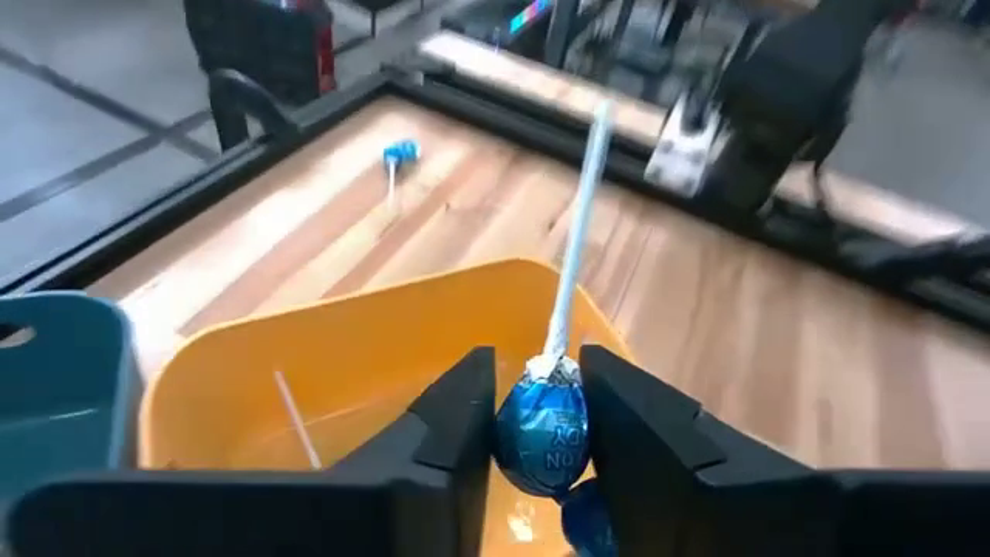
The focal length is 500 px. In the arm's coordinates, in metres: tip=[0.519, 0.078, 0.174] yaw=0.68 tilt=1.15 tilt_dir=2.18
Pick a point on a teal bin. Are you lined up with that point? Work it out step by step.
Teal bin: pixel (70, 379)
Going straight down, the gripper lands at: (544, 370)
Gap right in the image ≈ -0.204 m
Gap up in the image ≈ 0.079 m
Image right, in the arm's axes = (cos(yaw), sin(yaw)) = (cos(0.68), sin(0.68)) = (0.778, 0.629)
Image up, in the arm's axes = (-sin(yaw), cos(yaw)) = (-0.629, 0.778)
Move = gap right × image right + gap up × image up = -0.204 × (0.778, 0.629) + 0.079 × (-0.629, 0.778) = (-0.208, -0.067) m
Goal = tip + move = (0.519, 0.078) + (-0.208, -0.067) = (0.311, 0.011) m
Length of the move = √((-0.208)² + (-0.067)²) = 0.219 m
Lined up (within 0.02 m)? 0.219 ≥ 0.02, so no
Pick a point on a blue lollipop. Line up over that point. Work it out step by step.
Blue lollipop: pixel (399, 153)
Going straight down, the gripper lands at: (544, 370)
Gap right in the image ≈ -0.077 m
Gap up in the image ≈ 0.341 m
Image right, in the arm's axes = (cos(yaw), sin(yaw)) = (cos(0.68), sin(0.68)) = (0.778, 0.629)
Image up, in the arm's axes = (-sin(yaw), cos(yaw)) = (-0.629, 0.778)
Move = gap right × image right + gap up × image up = -0.077 × (0.778, 0.629) + 0.341 × (-0.629, 0.778) = (-0.274, 0.217) m
Goal = tip + move = (0.519, 0.078) + (-0.274, 0.217) = (0.245, 0.295) m
Length of the move = √((-0.274)² + 0.217²) = 0.350 m
Lined up before the move (within 0.02 m)? 0.350 ≥ 0.02, so no
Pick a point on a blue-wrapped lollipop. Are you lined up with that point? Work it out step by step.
Blue-wrapped lollipop: pixel (542, 420)
Going straight down, the gripper lands at: (544, 370)
Gap right in the image ≈ -0.004 m
Gap up in the image ≈ -0.019 m
Image right, in the arm's axes = (cos(yaw), sin(yaw)) = (cos(0.68), sin(0.68)) = (0.778, 0.629)
Image up, in the arm's axes = (-sin(yaw), cos(yaw)) = (-0.629, 0.778)
Move = gap right × image right + gap up × image up = -0.004 × (0.778, 0.629) + (-0.019) × (-0.629, 0.778) = (0.009, -0.017) m
Goal = tip + move = (0.519, 0.078) + (0.009, -0.017) = (0.528, 0.061) m
Length of the move = √(0.009² + (-0.017)²) = 0.019 m
Lined up (within 0.02 m)? 0.019 < 0.02, so yes
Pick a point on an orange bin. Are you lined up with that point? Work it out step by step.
Orange bin: pixel (359, 348)
Going straight down, the gripper lands at: (544, 370)
Gap right in the image ≈ -0.066 m
Gap up in the image ≈ 0.102 m
Image right, in the arm's axes = (cos(yaw), sin(yaw)) = (cos(0.68), sin(0.68)) = (0.778, 0.629)
Image up, in the arm's axes = (-sin(yaw), cos(yaw)) = (-0.629, 0.778)
Move = gap right × image right + gap up × image up = -0.066 × (0.778, 0.629) + 0.102 × (-0.629, 0.778) = (-0.116, 0.038) m
Goal = tip + move = (0.519, 0.078) + (-0.116, 0.038) = (0.403, 0.116) m
Length of the move = √((-0.116)² + 0.038²) = 0.122 m
Lined up (within 0.02 m)? 0.122 ≥ 0.02, so no
